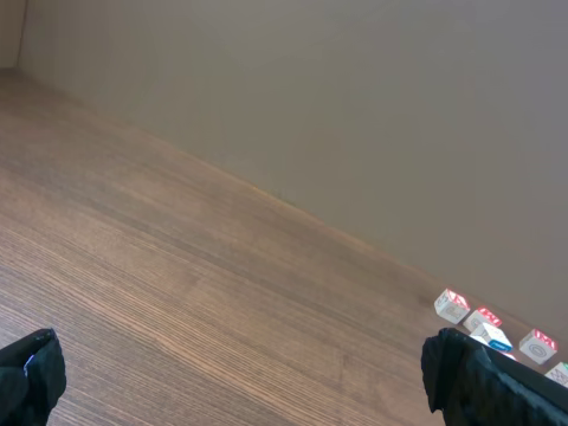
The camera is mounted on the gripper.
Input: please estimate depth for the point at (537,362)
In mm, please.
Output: It's 552 mm away.
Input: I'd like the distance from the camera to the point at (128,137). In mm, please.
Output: I'd estimate 584 mm.
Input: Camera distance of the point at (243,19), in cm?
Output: Close to 54.7 cm.
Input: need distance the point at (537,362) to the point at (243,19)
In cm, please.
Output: Just about 62.9 cm.
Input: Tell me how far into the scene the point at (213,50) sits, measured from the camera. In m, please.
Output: Estimated at 0.570 m.
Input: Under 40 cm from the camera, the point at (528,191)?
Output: no
